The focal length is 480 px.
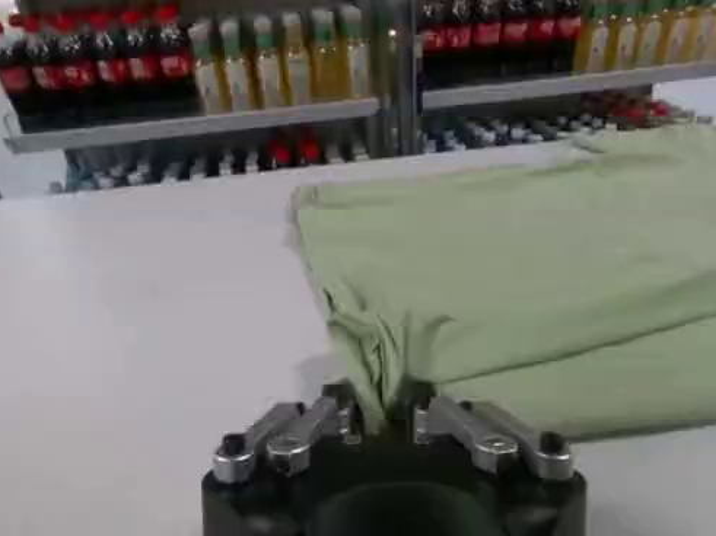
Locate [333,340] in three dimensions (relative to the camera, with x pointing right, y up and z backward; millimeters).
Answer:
(-14, -41, -275)

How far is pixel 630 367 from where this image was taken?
0.242 m

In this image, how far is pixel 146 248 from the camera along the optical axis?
39.3 cm

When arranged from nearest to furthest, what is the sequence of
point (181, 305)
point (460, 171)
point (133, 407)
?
1. point (133, 407)
2. point (181, 305)
3. point (460, 171)

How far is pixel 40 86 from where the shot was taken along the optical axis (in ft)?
3.522

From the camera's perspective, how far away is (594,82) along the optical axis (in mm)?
1262

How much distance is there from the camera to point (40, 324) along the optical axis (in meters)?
0.307

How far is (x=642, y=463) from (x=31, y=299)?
14.83 inches

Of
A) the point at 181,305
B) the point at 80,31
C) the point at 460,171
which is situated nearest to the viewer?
the point at 181,305

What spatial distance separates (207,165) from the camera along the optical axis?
131.4cm

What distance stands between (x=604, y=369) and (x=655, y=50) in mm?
1370

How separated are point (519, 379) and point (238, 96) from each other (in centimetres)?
109.5

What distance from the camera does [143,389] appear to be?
24.8 cm

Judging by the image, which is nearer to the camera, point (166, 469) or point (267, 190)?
point (166, 469)

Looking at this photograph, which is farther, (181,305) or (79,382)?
(181,305)

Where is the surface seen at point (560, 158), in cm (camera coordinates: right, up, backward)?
(22.1, 12.0, -52.9)

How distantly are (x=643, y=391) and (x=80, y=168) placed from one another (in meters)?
1.482

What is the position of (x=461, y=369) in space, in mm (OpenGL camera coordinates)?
(53, -52, -247)

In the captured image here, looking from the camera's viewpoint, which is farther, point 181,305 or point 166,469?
point 181,305

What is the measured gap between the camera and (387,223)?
1.329 ft

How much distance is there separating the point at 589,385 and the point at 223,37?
1.136m

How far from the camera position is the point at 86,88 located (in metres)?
1.091

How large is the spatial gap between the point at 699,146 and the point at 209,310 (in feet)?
1.767
